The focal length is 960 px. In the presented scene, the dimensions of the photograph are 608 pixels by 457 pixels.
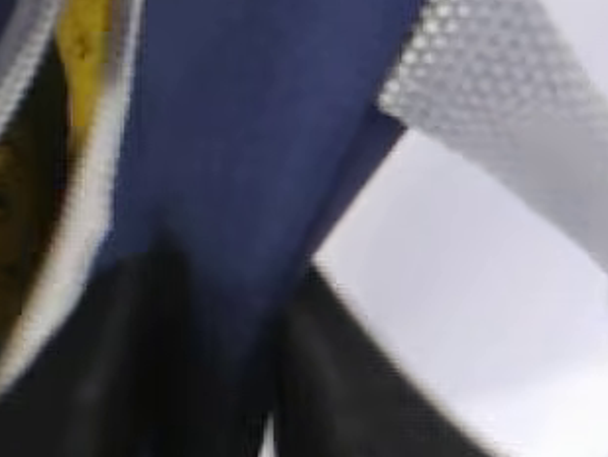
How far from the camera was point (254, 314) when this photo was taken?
0.108 metres

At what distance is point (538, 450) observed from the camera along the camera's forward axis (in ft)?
1.115

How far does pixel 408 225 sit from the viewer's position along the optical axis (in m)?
0.331

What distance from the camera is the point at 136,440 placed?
4.43 inches

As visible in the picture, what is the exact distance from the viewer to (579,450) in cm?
34.0

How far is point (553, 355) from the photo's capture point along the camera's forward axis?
0.337 m

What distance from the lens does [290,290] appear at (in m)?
0.109

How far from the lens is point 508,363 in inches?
13.27

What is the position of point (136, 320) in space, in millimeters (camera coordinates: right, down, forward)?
(-18, 10, 106)

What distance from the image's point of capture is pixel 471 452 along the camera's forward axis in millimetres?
82
